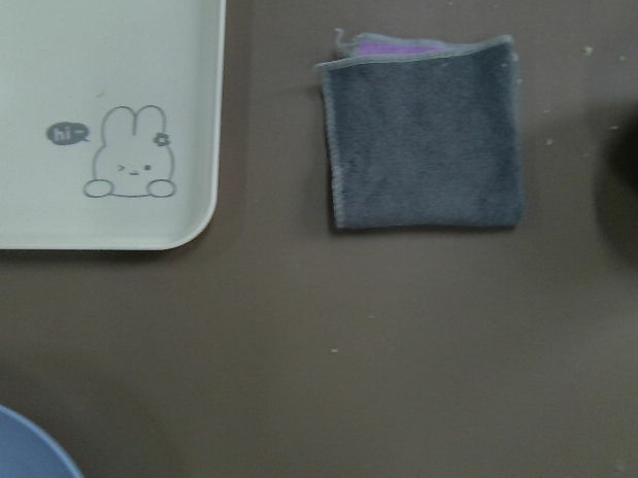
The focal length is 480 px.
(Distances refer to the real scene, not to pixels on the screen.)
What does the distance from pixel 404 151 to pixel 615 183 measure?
0.144 m

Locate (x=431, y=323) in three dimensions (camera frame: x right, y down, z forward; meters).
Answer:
(0.072, 0.054, 0.304)

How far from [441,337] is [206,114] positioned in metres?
0.212

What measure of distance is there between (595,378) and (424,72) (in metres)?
0.226

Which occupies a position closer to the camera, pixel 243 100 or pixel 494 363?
pixel 494 363

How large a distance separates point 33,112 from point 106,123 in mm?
51

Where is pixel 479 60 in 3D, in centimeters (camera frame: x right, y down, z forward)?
(10.7, -11.9, 31.6)

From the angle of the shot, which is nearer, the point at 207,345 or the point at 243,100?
the point at 207,345

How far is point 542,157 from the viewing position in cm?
31.8

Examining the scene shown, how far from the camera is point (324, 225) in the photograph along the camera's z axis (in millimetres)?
312

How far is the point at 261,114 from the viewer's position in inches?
12.69

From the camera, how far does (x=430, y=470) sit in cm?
29.2

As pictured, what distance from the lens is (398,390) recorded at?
0.298 metres

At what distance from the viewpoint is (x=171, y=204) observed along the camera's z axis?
12.32 inches

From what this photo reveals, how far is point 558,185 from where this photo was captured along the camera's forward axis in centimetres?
31.5

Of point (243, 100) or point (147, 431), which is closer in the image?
point (147, 431)

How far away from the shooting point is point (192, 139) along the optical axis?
1.044 feet

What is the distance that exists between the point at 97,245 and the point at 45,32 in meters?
0.158

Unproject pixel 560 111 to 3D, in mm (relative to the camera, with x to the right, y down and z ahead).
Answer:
(163, -86, 322)

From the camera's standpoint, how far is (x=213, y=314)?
30.5 centimetres

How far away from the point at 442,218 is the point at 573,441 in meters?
0.160
